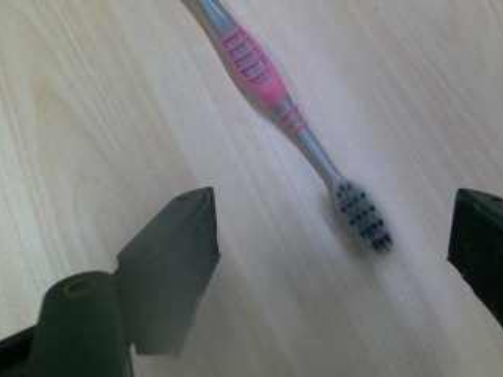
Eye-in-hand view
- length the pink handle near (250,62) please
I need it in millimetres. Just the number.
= 36
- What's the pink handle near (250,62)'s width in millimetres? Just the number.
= 13
